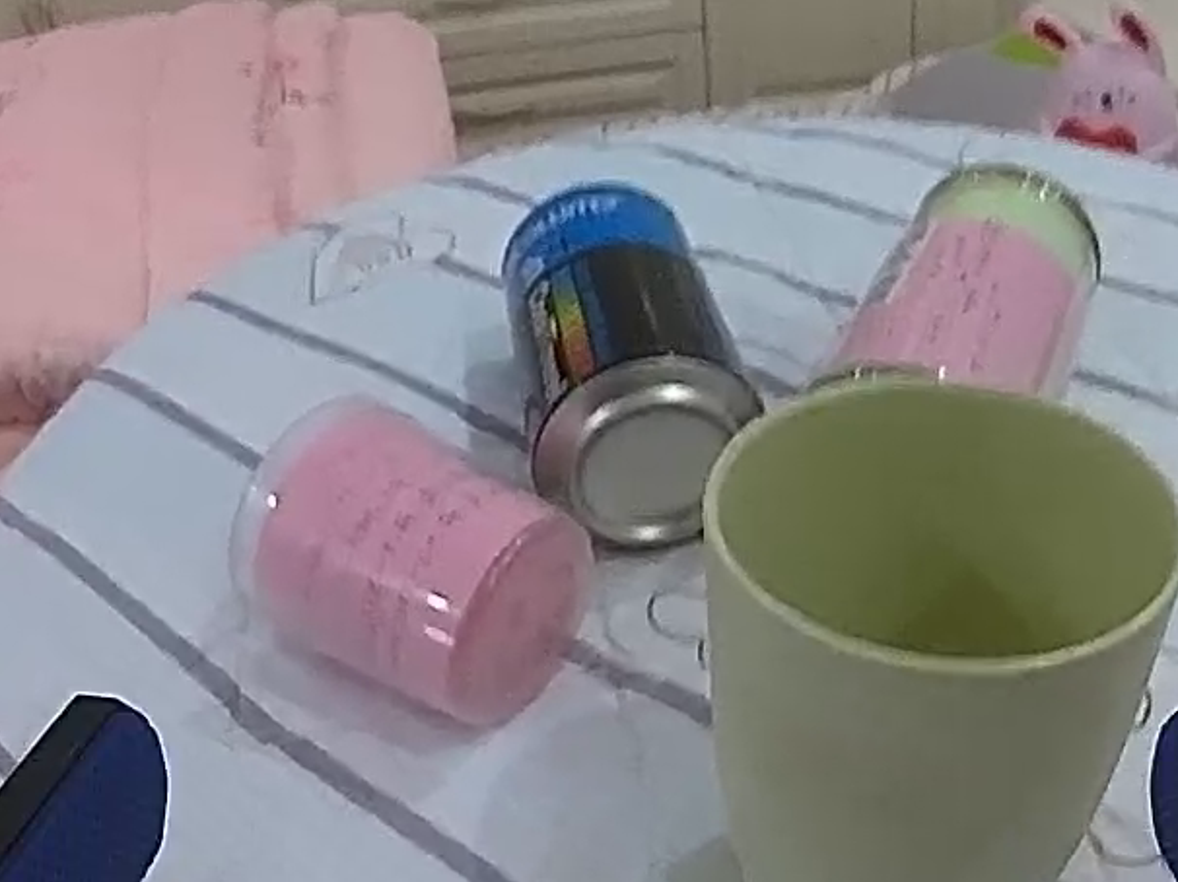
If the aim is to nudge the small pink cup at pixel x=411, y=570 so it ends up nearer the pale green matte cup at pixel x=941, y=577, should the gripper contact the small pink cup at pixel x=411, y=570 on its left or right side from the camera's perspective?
left

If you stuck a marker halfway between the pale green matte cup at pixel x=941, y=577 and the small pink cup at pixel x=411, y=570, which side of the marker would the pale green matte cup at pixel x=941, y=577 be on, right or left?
right

